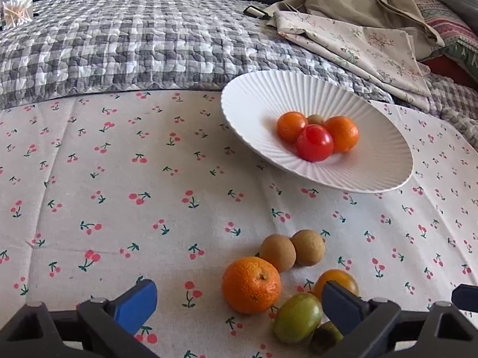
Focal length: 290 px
(1) Starting at the camera, which would the arm touch after the shorter straight move, the dimpled skin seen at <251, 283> or the red tomato seen at <315, 143>?
Solution: the dimpled skin
(2) If depth is the z coordinate along the optical axis, pointing away from the lens, is the depth of the red tomato seen at <315, 143> higher than that of the dimpled skin?
Solution: yes
